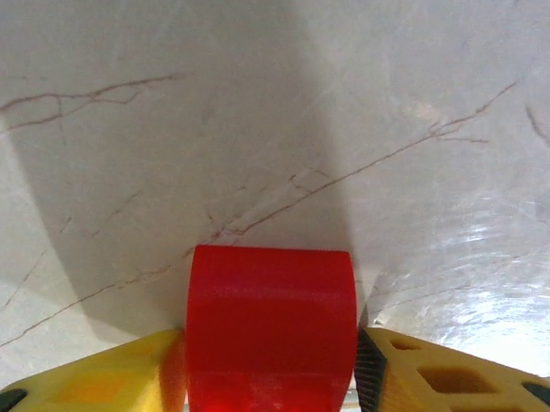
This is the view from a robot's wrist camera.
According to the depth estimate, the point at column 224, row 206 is 6.9cm from the camera.
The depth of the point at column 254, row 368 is 6.8cm.
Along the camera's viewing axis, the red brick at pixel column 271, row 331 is 6.7cm out.
